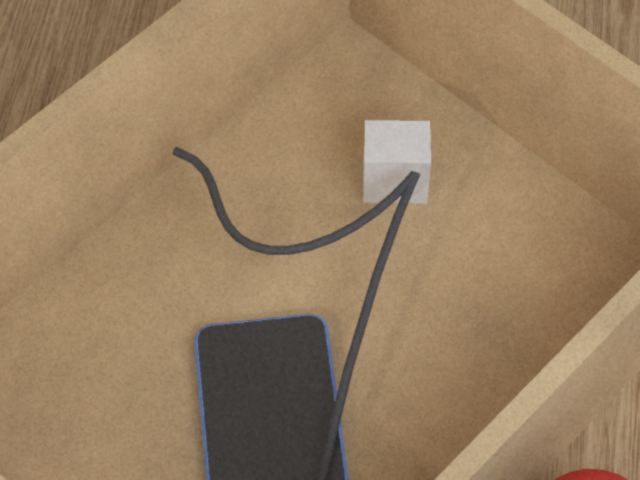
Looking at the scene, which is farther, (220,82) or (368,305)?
(220,82)

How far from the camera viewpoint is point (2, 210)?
85.2 centimetres

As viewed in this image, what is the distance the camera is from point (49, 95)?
997 mm

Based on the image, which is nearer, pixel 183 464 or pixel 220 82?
pixel 183 464

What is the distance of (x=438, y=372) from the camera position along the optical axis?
2.926 feet

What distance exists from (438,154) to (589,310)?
0.136 metres

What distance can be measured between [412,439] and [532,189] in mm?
179

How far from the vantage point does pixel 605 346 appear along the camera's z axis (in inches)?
30.82

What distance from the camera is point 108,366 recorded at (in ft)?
2.936

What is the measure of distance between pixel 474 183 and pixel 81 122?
0.799 ft

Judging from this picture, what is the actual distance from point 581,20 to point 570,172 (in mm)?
126

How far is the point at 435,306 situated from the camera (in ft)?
2.998

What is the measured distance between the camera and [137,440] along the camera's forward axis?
87.1cm

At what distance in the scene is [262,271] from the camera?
0.927 m

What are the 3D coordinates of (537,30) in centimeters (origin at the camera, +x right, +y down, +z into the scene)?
(12.0, -11.6, 88.2)

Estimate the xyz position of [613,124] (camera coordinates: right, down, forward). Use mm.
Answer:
(163, -64, 888)
